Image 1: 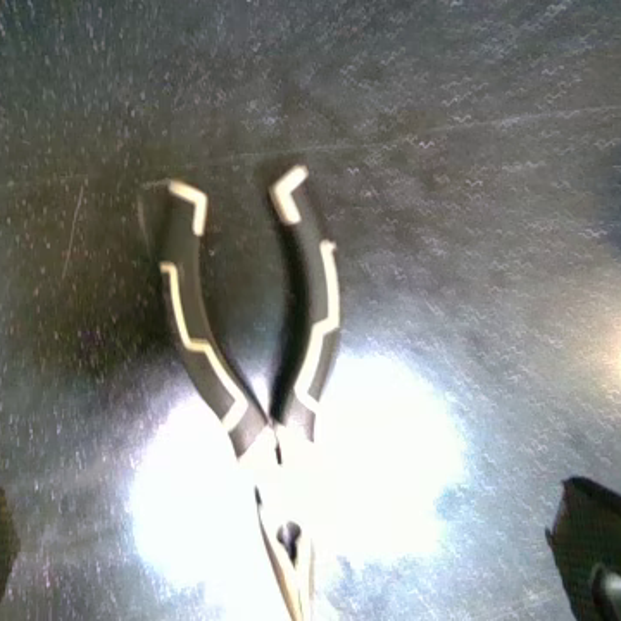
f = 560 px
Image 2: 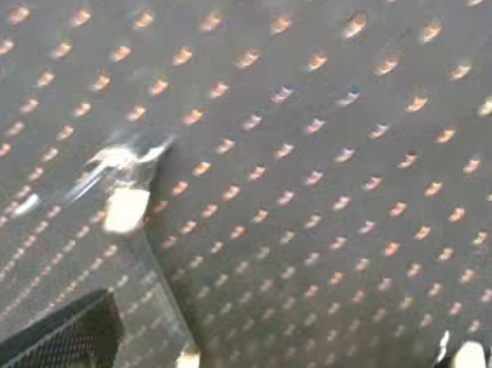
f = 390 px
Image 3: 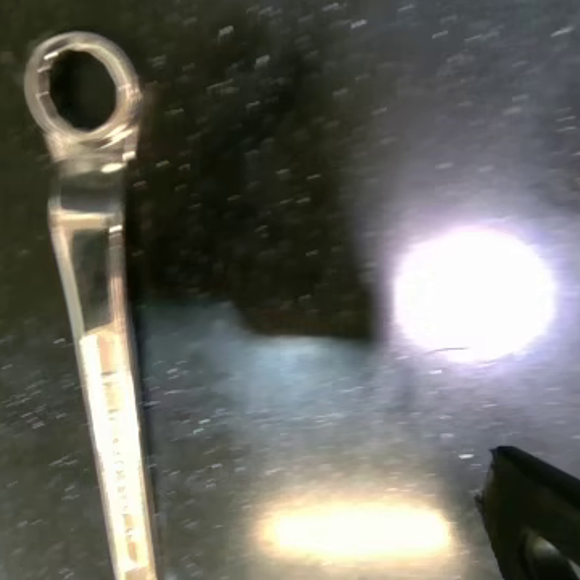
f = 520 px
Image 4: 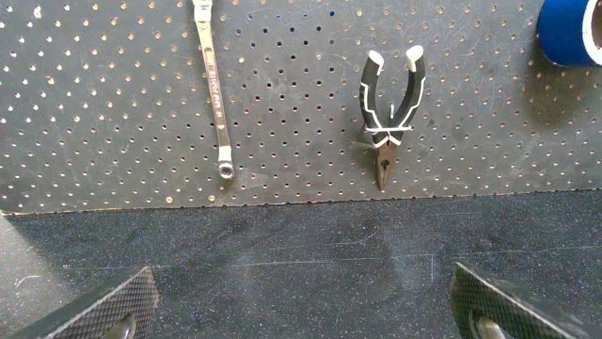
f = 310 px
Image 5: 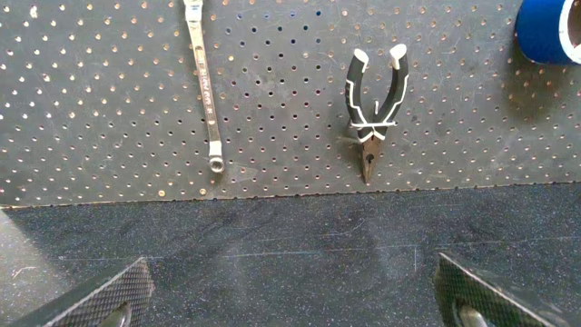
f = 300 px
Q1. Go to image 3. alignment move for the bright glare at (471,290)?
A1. Slide 2 in right and 1 in up.

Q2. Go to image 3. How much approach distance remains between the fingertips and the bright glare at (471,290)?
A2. The bright glare at (471,290): 2 in.

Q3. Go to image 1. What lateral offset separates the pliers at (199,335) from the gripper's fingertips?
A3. It comes to 1 in left.

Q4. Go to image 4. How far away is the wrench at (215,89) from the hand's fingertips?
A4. The wrench at (215,89) is 10 in away.

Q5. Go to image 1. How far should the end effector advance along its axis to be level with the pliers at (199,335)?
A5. Roughly 4 in ahead of the tips.

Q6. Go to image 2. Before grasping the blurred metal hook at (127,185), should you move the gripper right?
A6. nope

